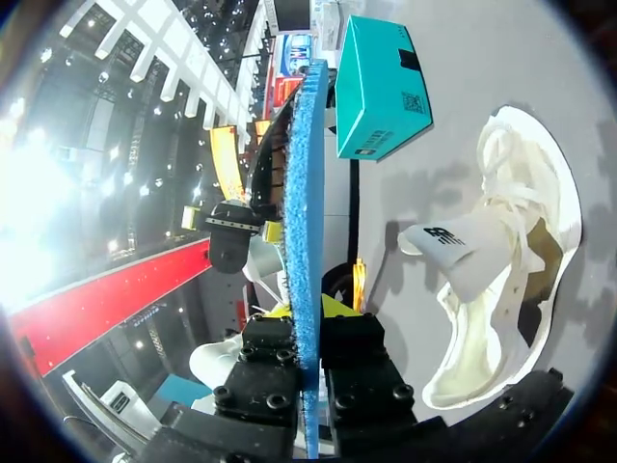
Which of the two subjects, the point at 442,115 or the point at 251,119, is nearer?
the point at 442,115

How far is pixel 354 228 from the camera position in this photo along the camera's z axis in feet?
8.710

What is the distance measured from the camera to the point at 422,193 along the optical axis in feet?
1.226

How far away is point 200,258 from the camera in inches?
206.93

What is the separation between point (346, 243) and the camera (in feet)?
8.738

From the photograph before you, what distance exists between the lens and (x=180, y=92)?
423.6cm

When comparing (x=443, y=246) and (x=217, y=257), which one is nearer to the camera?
(x=443, y=246)

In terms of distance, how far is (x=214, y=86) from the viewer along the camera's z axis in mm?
5424

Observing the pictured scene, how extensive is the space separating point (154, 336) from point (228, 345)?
5764 mm

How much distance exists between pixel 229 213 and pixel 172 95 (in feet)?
20.540

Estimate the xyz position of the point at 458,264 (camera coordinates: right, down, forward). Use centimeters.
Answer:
(6.9, 2.0, 7.8)

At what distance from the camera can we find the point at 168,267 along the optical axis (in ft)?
13.855

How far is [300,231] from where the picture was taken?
0.049 metres

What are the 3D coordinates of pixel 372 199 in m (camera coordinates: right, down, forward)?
(0.223, -0.085, 0.738)

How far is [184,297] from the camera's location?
4.846m

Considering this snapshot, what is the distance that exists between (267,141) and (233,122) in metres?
4.806

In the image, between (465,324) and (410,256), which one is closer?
(465,324)

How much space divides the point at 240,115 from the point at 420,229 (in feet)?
24.866

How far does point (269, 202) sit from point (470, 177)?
8.666 feet

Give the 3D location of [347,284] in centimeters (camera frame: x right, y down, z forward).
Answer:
(45.6, 81.5, 258.1)

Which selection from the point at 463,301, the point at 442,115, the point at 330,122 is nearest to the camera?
the point at 463,301

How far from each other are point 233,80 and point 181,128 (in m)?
3.039

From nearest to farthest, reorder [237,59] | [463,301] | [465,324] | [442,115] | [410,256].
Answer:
[463,301] → [465,324] → [442,115] → [410,256] → [237,59]
